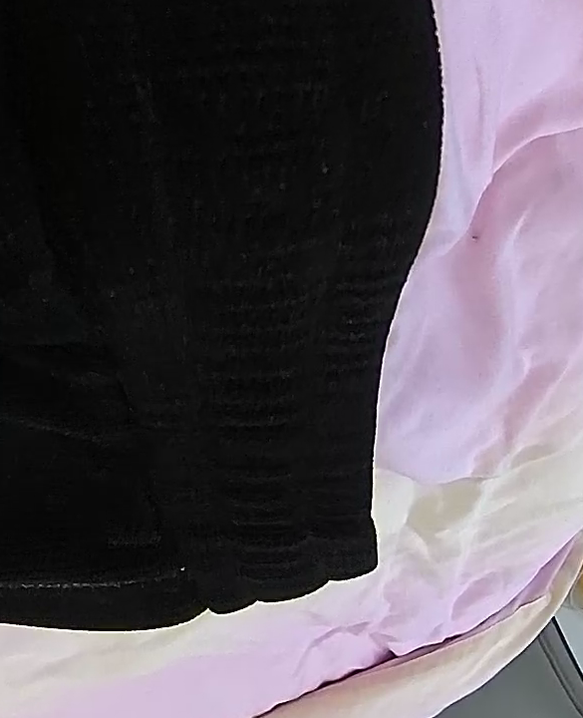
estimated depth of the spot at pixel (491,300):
0.238 m
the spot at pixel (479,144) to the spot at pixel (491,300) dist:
0.063 m
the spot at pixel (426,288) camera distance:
0.223 m
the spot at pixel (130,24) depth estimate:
0.069 m
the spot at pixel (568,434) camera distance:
0.331 m
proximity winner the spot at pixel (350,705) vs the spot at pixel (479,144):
The spot at pixel (479,144)
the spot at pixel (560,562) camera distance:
0.669 m
